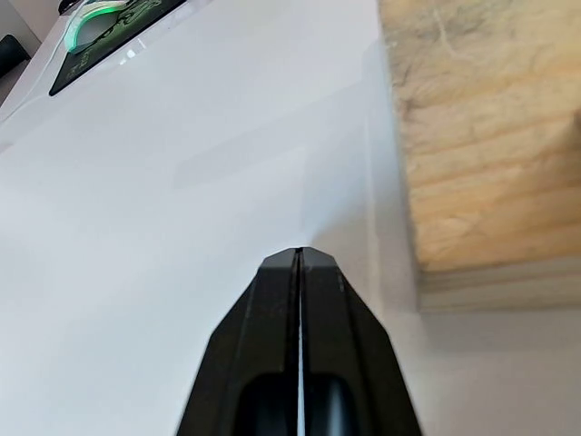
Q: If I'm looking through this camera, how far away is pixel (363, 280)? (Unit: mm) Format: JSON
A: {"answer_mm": 92}
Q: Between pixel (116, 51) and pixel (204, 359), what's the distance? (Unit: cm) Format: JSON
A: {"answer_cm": 43.4}
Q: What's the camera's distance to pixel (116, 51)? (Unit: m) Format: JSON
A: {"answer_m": 0.342}
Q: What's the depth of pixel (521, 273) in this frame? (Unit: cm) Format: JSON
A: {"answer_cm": 7.1}
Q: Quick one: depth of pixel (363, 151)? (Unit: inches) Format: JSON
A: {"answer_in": 4.6}
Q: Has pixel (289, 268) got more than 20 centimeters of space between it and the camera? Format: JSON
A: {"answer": false}
